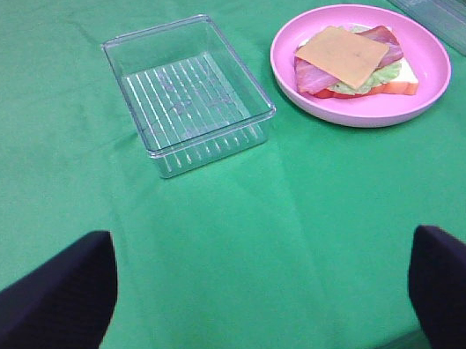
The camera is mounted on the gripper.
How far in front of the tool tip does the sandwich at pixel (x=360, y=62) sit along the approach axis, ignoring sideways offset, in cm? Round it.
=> 41
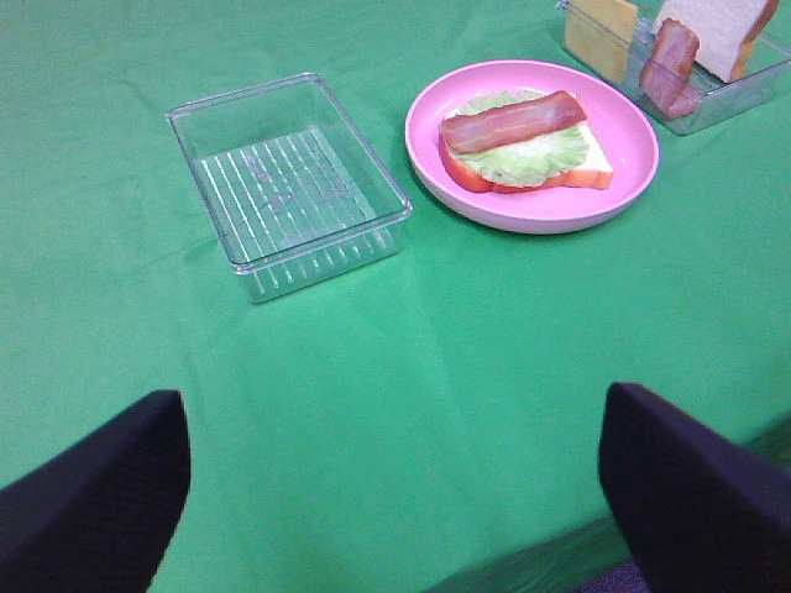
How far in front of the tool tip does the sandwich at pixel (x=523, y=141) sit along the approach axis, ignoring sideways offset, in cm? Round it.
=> 42
